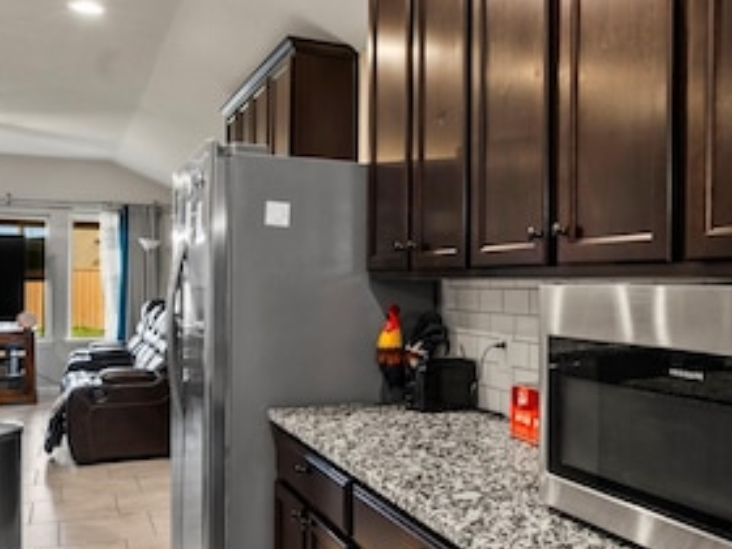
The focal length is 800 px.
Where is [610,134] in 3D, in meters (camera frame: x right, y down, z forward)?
(0.47, -0.27, 1.52)

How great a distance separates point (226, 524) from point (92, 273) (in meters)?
7.78

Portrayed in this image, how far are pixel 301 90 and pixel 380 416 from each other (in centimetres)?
185

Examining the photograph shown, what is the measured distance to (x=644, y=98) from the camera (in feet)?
4.64

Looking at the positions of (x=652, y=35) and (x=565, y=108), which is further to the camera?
(x=565, y=108)

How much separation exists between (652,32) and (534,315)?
116 cm

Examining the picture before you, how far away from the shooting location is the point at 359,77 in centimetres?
383

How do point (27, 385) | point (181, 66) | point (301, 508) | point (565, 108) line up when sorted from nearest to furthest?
point (565, 108) → point (301, 508) → point (181, 66) → point (27, 385)

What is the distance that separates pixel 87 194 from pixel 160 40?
4.99m

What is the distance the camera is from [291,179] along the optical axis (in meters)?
2.69

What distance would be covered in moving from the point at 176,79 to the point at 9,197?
4.61m

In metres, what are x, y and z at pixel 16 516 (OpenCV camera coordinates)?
(-1.54, 1.09, 3.64)

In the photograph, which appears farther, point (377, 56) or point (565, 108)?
point (377, 56)

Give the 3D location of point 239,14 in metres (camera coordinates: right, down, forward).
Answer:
(-0.58, -1.21, 3.97)

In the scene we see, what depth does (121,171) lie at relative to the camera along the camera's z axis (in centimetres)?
970

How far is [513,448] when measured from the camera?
201 centimetres

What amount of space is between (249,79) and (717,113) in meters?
3.66

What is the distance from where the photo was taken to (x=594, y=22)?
1.59 metres

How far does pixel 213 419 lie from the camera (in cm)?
260

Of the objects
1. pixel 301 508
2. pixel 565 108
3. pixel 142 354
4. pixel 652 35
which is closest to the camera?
pixel 652 35

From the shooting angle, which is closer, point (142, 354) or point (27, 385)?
point (142, 354)

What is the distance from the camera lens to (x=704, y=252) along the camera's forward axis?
1.26 m

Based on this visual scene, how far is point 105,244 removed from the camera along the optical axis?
31.8ft
